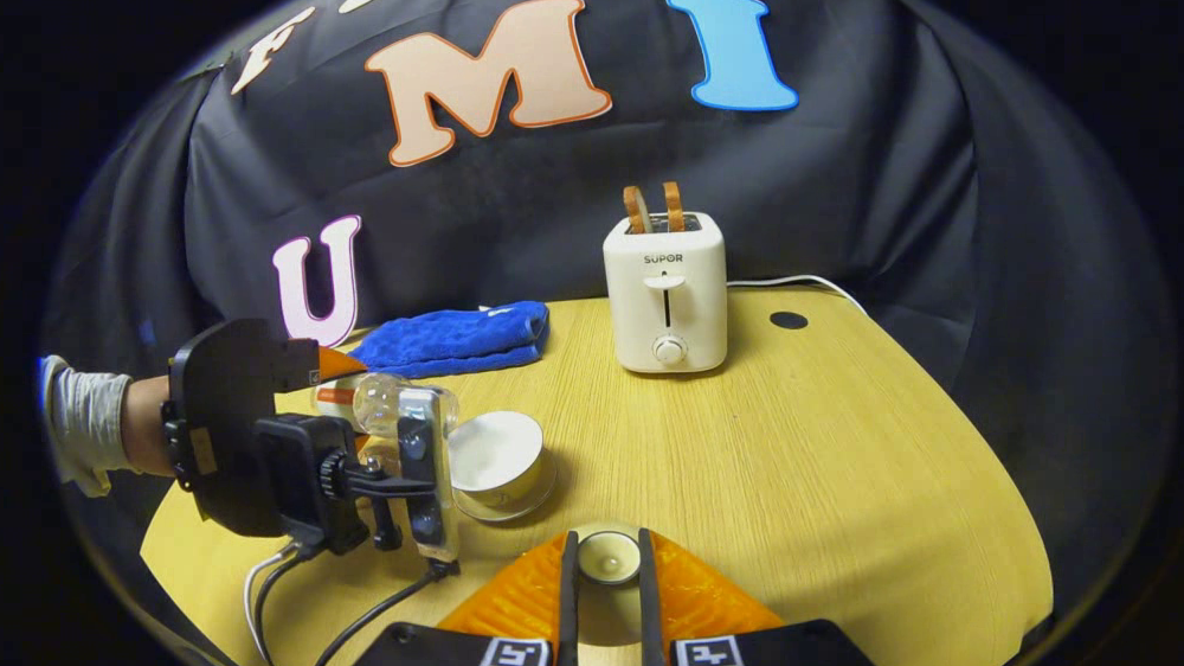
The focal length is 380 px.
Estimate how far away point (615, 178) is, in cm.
52.2
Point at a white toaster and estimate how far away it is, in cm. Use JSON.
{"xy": [664, 261], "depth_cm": 34.2}
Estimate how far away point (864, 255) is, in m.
0.51
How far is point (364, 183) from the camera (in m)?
0.51
